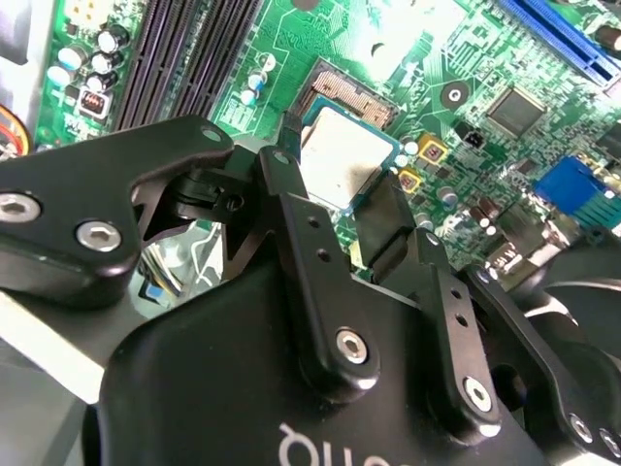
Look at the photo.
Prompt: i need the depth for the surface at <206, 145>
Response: 103 mm

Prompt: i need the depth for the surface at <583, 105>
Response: 169 mm

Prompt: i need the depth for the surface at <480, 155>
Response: 185 mm

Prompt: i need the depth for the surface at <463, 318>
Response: 93 mm

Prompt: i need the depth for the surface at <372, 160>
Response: 153 mm

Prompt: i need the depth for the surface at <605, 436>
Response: 89 mm

